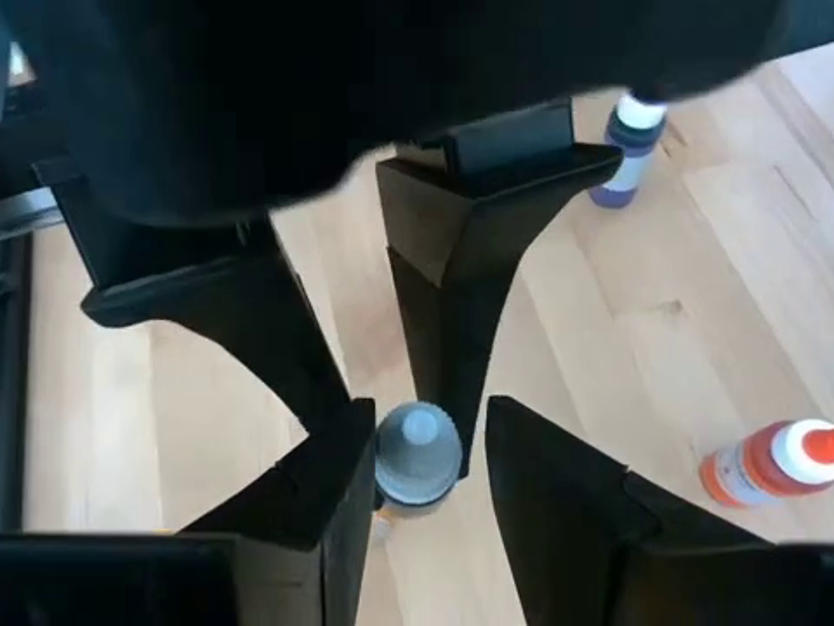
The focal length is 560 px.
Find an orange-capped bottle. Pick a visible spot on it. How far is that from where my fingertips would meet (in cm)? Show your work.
Where the fingertips would meet: pixel (432, 416), depth ~ 11.0 cm
Orange-capped bottle: pixel (798, 454), depth ~ 25.1 cm
Ahead = object depth - fingertip depth = 25.1 - 11.0 = 14.1 cm
Right of the fingertips ~ 17.9 cm
Down from the fingertips ~ 4.2 cm
Straight-line distance = sqrt(ahead**2 + right**2 + down**2) = sqrt(14.1**2 + 17.9**2 + 4.2**2) = 23.2 cm
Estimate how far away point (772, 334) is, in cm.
36.8
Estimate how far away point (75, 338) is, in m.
0.439
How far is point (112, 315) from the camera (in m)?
0.082
